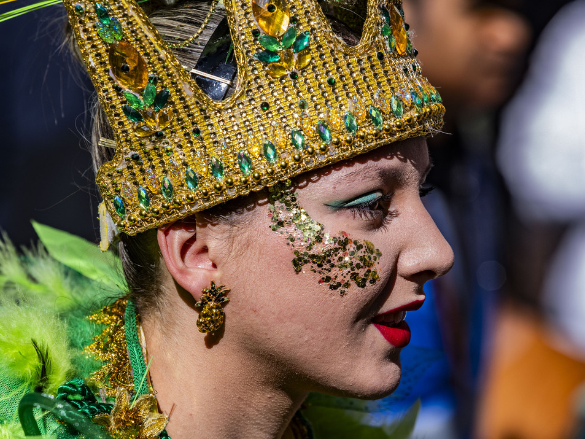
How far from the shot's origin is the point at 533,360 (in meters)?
3.68

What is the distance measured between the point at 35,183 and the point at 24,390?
1888 millimetres

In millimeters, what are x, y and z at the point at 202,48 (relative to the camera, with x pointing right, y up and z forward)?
(-199, 382, 1470)

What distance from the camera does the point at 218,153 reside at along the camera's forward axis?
135 centimetres

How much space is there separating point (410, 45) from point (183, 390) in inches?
38.0

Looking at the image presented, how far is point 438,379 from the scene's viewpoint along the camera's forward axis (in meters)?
2.78

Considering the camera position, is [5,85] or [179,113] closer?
[179,113]

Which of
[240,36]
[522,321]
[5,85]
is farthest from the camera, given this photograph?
[522,321]

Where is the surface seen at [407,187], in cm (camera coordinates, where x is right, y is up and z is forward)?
(25, 7, 144)

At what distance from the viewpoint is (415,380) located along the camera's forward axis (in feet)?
6.82

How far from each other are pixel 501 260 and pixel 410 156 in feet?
8.70

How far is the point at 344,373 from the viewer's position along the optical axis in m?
1.41

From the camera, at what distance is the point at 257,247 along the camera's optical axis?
4.50 feet

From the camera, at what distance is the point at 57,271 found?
2099 millimetres

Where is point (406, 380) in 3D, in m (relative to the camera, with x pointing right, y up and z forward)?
(0.36, -0.51, 2.06)

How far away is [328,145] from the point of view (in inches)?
52.4

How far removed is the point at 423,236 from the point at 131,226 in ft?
2.07

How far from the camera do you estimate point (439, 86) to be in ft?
11.5

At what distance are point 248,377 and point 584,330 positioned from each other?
3.06 m

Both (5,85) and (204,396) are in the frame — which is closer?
(204,396)

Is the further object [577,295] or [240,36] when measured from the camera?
[577,295]

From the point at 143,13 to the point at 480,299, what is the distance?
2880mm

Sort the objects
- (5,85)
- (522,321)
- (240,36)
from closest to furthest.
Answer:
(240,36) < (5,85) < (522,321)
